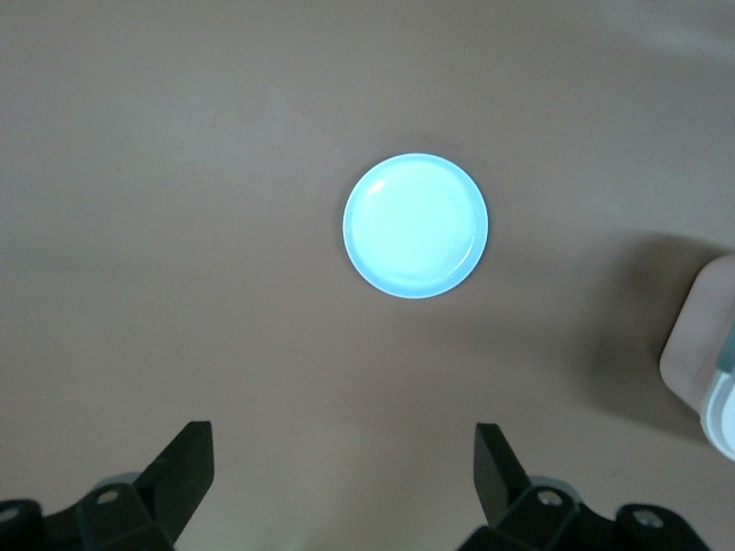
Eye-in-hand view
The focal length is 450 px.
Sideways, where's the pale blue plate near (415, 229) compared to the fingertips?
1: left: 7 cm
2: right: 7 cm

2

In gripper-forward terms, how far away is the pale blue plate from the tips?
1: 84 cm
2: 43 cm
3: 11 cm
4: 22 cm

2

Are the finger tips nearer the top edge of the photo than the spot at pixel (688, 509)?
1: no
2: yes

2

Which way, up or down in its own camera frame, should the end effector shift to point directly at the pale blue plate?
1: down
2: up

2

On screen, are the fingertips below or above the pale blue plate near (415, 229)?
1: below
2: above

1

